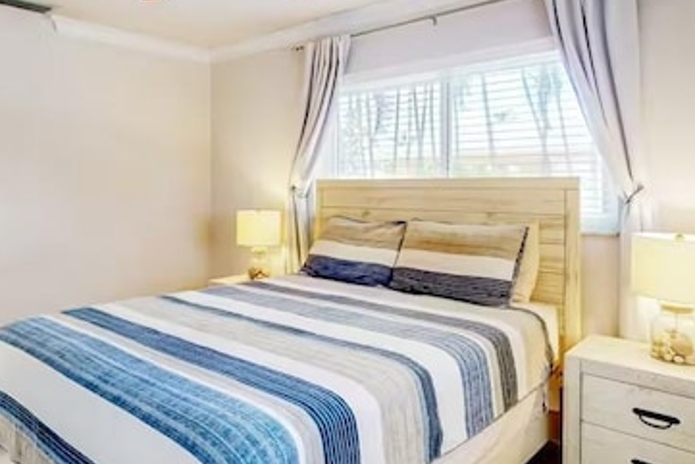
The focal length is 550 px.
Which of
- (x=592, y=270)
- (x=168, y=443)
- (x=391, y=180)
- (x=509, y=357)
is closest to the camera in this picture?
(x=168, y=443)

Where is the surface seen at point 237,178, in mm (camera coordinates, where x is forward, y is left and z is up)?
(4465, 926, 452)

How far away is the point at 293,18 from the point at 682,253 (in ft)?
8.85

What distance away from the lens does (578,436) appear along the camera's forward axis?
8.25 feet

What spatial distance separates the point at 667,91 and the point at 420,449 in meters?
2.00

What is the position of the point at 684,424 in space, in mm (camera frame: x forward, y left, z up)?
(2292, -1202, -689)

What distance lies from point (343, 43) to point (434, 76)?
2.22 feet

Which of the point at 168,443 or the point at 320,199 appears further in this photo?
the point at 320,199

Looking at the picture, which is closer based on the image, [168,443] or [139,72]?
[168,443]

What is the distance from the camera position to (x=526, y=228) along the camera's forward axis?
2875 mm

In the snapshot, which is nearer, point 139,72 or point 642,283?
point 642,283

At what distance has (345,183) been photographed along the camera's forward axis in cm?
369

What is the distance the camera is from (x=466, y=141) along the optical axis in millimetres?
3342

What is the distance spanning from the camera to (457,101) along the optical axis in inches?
132

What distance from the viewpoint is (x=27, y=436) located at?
176 centimetres

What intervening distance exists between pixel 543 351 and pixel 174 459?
5.95 ft

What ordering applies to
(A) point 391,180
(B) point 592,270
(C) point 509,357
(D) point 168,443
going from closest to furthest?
(D) point 168,443 → (C) point 509,357 → (B) point 592,270 → (A) point 391,180

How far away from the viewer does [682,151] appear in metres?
2.68

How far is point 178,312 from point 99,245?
6.41 feet

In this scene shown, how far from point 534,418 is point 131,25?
3507 millimetres

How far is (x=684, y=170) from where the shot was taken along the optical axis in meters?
2.68

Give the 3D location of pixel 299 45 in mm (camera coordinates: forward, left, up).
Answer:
(3979, 371, 1387)

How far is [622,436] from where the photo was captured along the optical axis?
7.90ft
